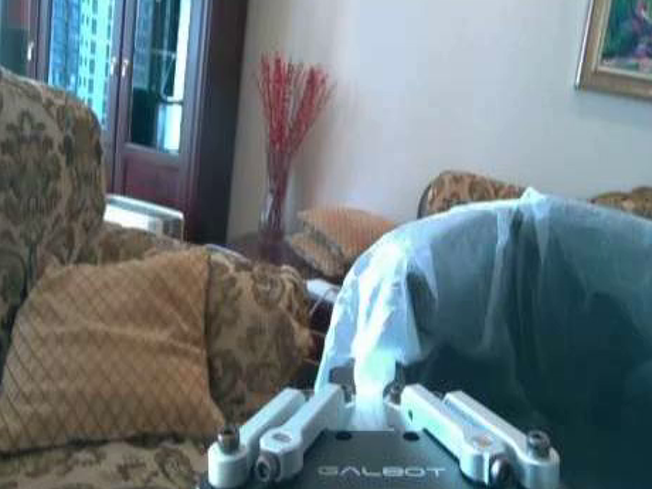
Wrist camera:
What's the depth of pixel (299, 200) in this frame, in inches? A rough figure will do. Depth: 101 inches.
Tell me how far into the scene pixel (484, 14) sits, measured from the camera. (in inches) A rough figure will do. About 88 inches from the camera.
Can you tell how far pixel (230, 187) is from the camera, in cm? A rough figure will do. Somewhere near 267 centimetres.
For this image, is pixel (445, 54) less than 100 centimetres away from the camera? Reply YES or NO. NO
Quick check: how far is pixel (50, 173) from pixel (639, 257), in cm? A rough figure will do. Around 126 centimetres, point to point.
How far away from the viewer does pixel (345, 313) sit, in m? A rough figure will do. Maybe 0.23 metres.
